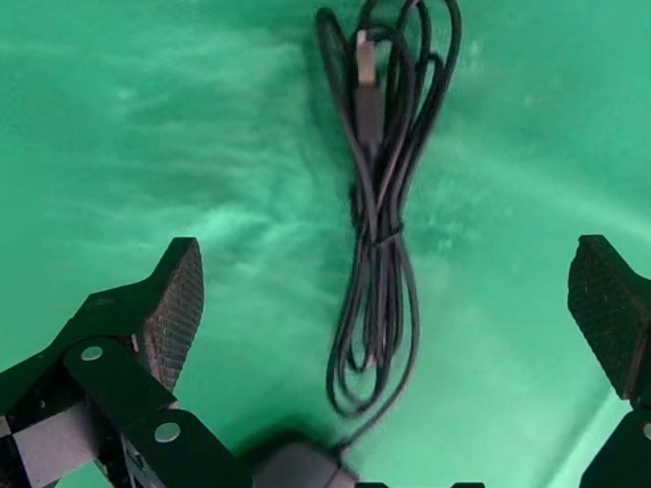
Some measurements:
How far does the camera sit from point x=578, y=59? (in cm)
Maybe 19.0 cm.
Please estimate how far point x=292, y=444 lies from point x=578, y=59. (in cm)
Roughly 17.5 cm in a straight line.
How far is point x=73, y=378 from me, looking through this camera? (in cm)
It's roughly 9.9 cm from the lens.
